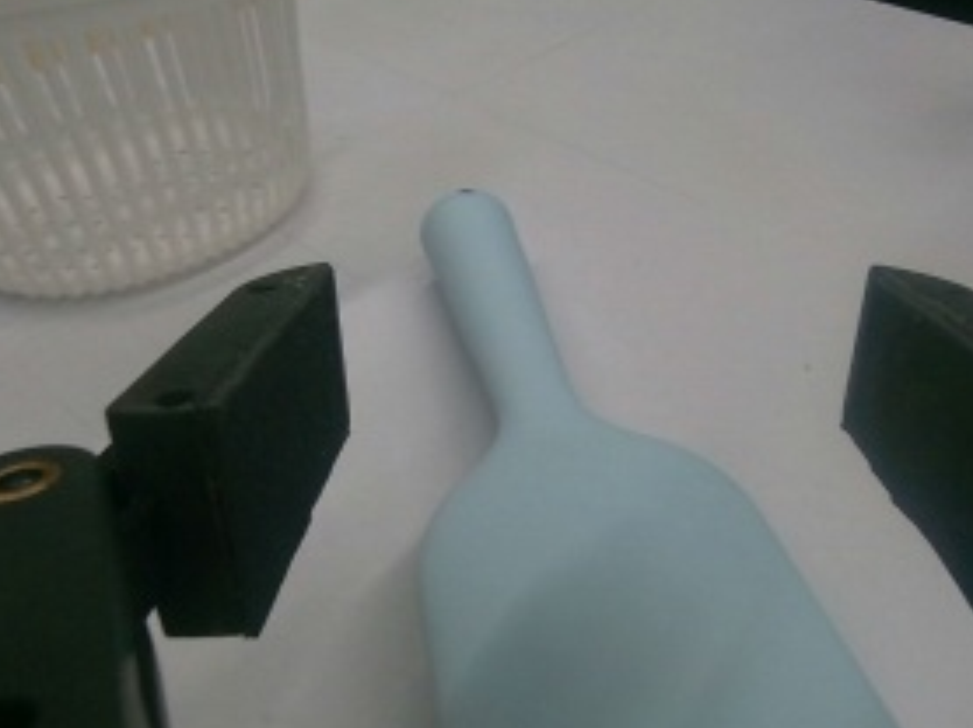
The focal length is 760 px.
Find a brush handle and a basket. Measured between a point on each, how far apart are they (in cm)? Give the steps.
Brush handle: pixel (470, 236), depth ≈ 22.7 cm
Basket: pixel (61, 106), depth ≈ 19.6 cm
Gap in the image plane ≈ 10.7 cm
Depth gap = 22.7 - 19.6 = 3.1 cm
Distance = sqrt(gap in the image plane^2 + depth gap^2) = sqrt(10.7^2 + 3.1^2) = 11.1 cm
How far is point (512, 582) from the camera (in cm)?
14.0
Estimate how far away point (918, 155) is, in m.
0.34
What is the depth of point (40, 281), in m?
0.23
